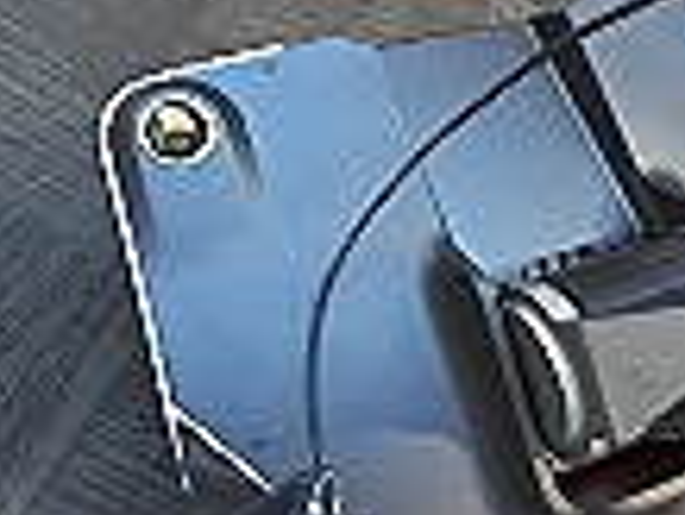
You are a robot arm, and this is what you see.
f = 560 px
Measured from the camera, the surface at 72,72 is 69.7cm away.
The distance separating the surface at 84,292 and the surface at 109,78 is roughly 25.5cm.
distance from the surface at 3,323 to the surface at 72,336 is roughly 7.0cm
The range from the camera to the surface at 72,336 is 66.2cm.
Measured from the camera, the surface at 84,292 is 66.9cm away.
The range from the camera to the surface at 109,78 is 70.2cm.
